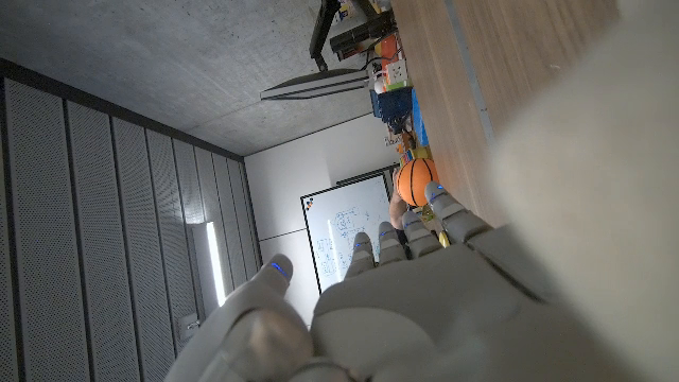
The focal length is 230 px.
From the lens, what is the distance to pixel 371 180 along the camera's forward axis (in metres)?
2.027

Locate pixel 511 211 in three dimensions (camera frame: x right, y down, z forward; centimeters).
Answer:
(17.4, 0.8, 23.9)

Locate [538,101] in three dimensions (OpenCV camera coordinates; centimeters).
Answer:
(14.0, -6.6, 16.7)

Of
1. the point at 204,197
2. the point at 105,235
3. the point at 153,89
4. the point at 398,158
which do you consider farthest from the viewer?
the point at 398,158

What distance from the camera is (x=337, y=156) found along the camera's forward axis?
240.7cm

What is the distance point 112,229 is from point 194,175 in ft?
2.346

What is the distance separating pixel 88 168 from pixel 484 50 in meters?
1.738

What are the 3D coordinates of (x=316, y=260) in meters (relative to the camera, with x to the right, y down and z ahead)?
(-0.211, 0.467, 2.070)

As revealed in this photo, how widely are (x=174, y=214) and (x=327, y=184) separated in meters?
1.301

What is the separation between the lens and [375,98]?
62.98 inches

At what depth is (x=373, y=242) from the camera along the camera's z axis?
1.989 metres

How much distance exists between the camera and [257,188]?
8.313 feet

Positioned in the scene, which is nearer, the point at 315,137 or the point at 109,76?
the point at 109,76

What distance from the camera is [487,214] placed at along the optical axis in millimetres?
302

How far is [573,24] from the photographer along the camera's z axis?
128 mm

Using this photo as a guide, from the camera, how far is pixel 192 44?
1.168m

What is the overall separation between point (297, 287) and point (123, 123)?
69.51 inches

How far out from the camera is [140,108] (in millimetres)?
1506

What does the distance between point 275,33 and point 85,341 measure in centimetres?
159.2

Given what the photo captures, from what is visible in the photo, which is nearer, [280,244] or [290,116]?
[290,116]

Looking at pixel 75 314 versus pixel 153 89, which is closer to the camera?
pixel 75 314

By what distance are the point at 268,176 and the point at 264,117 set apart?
699mm

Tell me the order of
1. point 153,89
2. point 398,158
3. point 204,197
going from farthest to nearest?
point 398,158
point 204,197
point 153,89
